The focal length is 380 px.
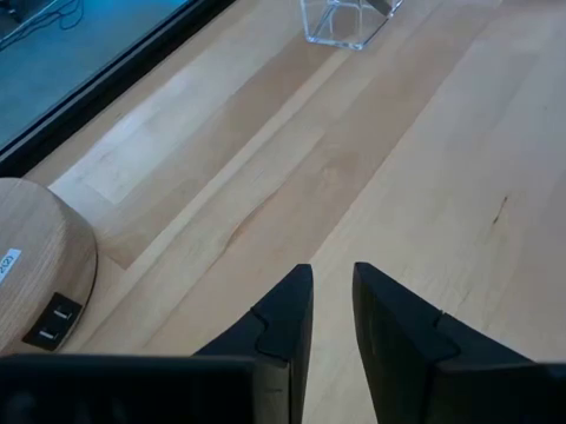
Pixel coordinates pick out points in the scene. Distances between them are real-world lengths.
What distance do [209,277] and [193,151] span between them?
105 millimetres

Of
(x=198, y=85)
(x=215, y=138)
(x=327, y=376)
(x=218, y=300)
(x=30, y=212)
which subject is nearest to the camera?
(x=327, y=376)

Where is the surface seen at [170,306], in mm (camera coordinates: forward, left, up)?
(217, 64, -54)

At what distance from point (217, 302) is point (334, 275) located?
2.63 inches

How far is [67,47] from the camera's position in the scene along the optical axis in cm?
217.3

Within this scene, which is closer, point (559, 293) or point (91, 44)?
point (559, 293)

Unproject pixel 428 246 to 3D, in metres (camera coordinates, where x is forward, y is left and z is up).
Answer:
(0.208, -0.080, -0.019)

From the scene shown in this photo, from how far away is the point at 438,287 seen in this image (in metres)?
0.194

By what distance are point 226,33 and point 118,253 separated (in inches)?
9.25

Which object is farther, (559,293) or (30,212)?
(30,212)

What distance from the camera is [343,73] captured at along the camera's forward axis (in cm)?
30.0

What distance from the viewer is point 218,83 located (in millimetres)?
323

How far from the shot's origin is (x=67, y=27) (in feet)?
7.565

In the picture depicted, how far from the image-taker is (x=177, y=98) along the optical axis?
323 mm

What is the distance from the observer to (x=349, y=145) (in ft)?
0.849

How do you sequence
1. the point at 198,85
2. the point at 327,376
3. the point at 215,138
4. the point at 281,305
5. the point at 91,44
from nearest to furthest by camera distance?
the point at 281,305
the point at 327,376
the point at 215,138
the point at 198,85
the point at 91,44

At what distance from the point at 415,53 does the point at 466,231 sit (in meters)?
0.161

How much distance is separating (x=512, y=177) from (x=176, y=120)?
24.2 cm

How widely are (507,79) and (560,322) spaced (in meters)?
0.173

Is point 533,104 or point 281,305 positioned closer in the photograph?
point 281,305

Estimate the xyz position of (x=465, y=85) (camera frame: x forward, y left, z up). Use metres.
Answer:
(0.269, -0.129, 0.090)

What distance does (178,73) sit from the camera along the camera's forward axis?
0.342 metres

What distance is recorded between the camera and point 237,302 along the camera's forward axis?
0.692 ft
